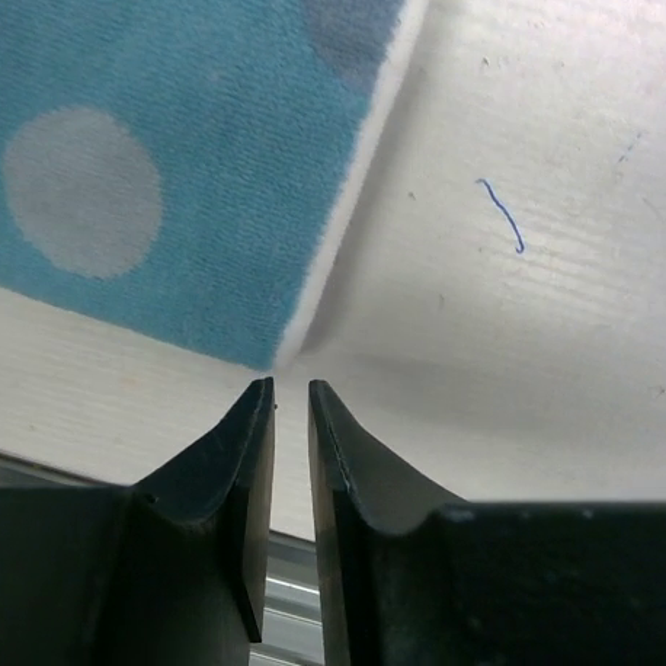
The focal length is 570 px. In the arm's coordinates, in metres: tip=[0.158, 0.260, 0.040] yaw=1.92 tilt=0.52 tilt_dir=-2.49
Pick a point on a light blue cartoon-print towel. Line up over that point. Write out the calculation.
Light blue cartoon-print towel: at (130, 146)
Where the gripper would land: (308, 344)
Offset right in the picture ≈ -0.043 m
Offset up in the picture ≈ 0.061 m
Picture right, in the arm's axes = (cos(yaw), sin(yaw)) = (cos(1.92), sin(1.92)) = (-0.342, 0.940)
Picture up, in the arm's axes = (-sin(yaw), cos(yaw)) = (-0.940, -0.342)
Move = offset right × picture right + offset up × picture up = -0.043 × (-0.342, 0.940) + 0.061 × (-0.940, -0.342) = (-0.043, -0.061) m
Goal = tip + move = (0.158, 0.260) + (-0.043, -0.061) = (0.115, 0.199) m
Length of the move = √((-0.043)² + (-0.061)²) = 0.075 m
Lined up before the move (within 0.02 m)? 0.075 ≥ 0.02, so no
